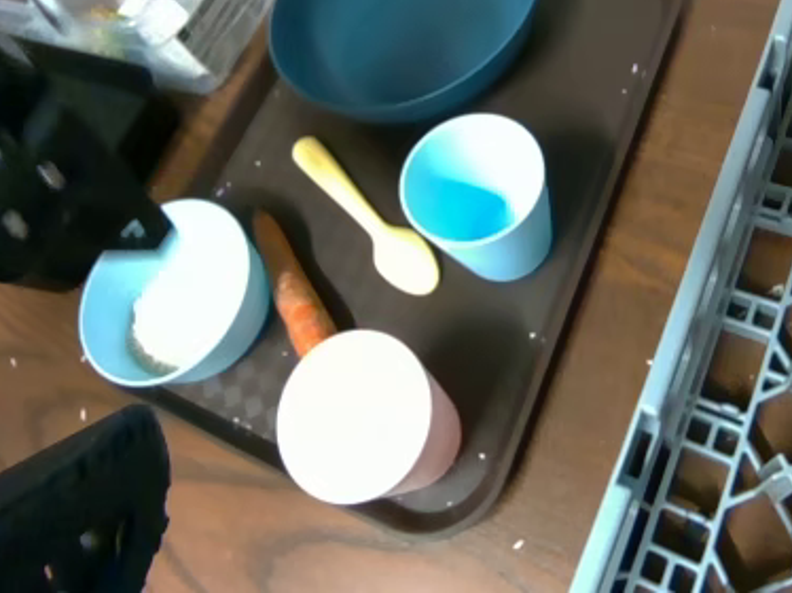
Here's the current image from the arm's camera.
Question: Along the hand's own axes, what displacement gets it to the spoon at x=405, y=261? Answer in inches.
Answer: Left: 2.2 in, down: 5.4 in, forward: 12.0 in.

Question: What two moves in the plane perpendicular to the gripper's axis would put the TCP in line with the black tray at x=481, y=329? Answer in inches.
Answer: Left: 0.3 in, down: 6.4 in.

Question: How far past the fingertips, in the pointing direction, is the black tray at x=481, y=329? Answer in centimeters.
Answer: 26.8 cm.

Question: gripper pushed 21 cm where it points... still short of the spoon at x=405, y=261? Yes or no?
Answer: Yes.

